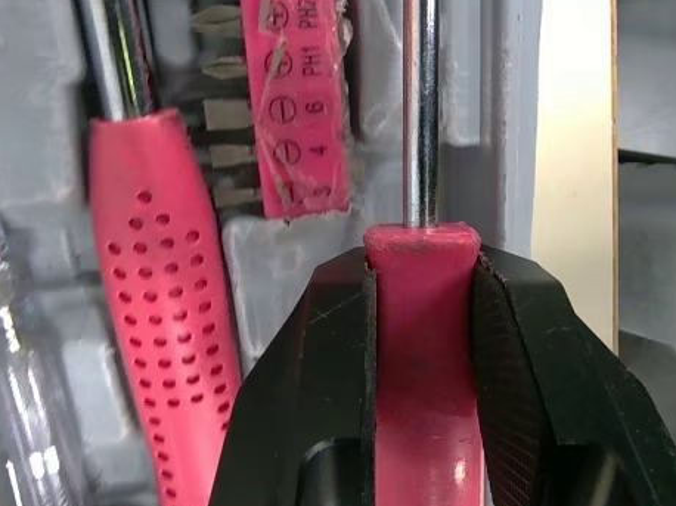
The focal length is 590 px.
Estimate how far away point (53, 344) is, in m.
0.114
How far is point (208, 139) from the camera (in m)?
0.107
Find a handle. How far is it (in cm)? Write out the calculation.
Location: (152, 210)
Endpoints: (122, 351), (234, 332)
Size in pixels = √((234 − 122)² + (351 − 332)²) = 114 px
True size ≈ 2.1 cm
Depth = focal length × true size ÷ size in pixels = 590 × 2.1 ÷ 114 = 10.9 cm
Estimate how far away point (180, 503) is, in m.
0.119
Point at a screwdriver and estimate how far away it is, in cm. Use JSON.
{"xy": [428, 443], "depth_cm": 9.2}
